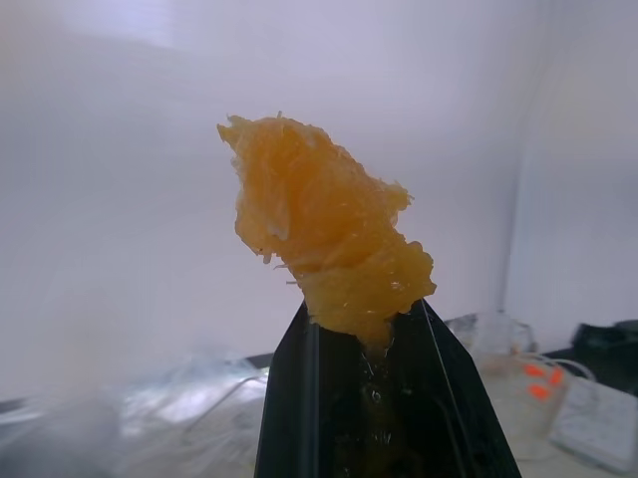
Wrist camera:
1. Depth check: which is nearer the camera, pixel (573, 455) or the pulpy orange segment at (325, 240)?
pulpy orange segment at (325, 240)
2. how far is pixel (201, 426) from the pulpy orange segment at (325, 240) in real life
In meters, please.
0.460
3. Estimate depth: pixel (145, 415). In meters, please.
0.444
4. what is distance of pixel (376, 308) to the camera
In meters, please.
0.070
5. Compare pixel (295, 130) with pixel (201, 426): which one is closer to the camera?
pixel (295, 130)
